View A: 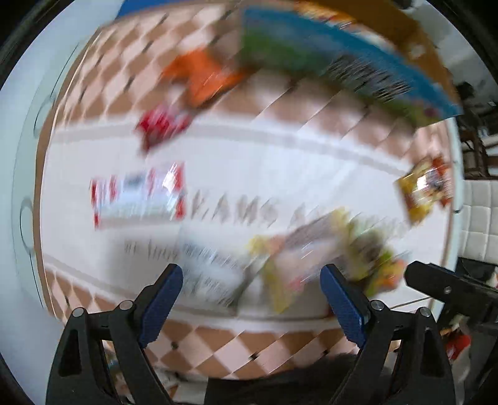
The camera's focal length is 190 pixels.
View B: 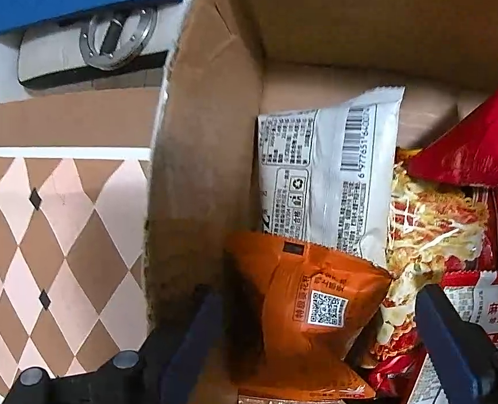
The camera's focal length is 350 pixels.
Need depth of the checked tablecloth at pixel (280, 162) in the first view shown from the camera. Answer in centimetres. The image puts the checked tablecloth at pixel (280, 162) in the first view shown at a depth of 21.3 centimeters.
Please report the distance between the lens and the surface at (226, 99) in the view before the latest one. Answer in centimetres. Along the camera's viewing axis, the surface at (226, 99) in the view before the latest one is 20.4 centimeters out.
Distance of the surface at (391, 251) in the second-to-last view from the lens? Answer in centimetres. The image puts the surface at (391, 251) in the second-to-last view at a depth of 22.4 centimeters.
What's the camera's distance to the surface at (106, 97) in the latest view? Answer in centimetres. The range from the camera to the surface at (106, 97) in the latest view is 22.7 centimeters.
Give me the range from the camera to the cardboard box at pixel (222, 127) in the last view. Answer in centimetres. The cardboard box at pixel (222, 127) in the last view lies at roughly 14.1 centimeters from the camera.
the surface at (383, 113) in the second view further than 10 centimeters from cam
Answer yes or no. Yes.
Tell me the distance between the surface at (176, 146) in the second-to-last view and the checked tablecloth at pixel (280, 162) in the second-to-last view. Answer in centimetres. The estimated distance from the checked tablecloth at pixel (280, 162) in the second-to-last view to the surface at (176, 146) in the second-to-last view is 12.4 centimeters.
